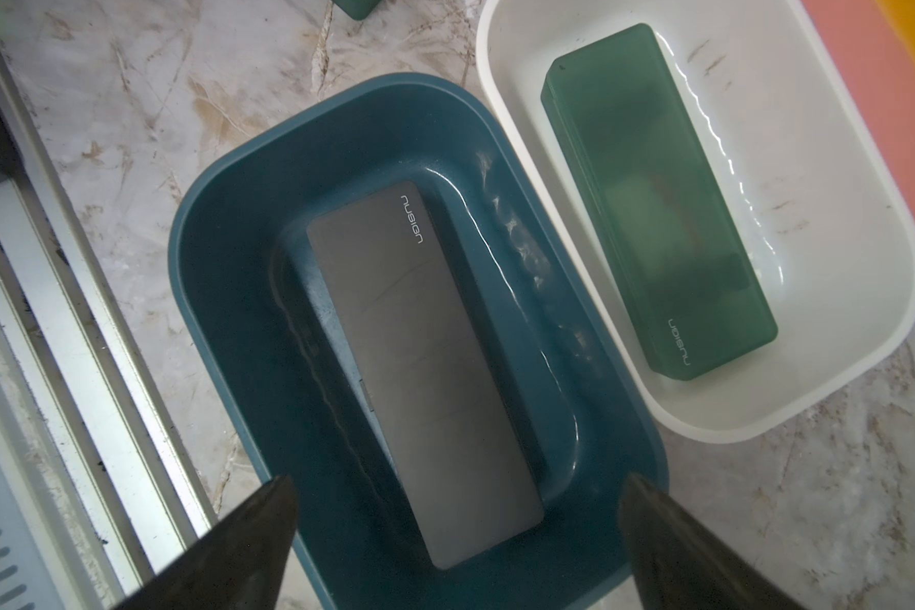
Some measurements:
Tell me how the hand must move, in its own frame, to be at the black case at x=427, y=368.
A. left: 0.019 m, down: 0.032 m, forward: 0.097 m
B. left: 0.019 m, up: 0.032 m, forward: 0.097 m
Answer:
A.
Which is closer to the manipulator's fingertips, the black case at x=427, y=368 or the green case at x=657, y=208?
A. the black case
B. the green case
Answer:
A.
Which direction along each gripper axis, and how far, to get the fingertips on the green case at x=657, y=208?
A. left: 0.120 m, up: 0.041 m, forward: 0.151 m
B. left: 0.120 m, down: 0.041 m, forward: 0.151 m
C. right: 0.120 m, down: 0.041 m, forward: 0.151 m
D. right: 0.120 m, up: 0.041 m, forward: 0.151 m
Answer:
D.
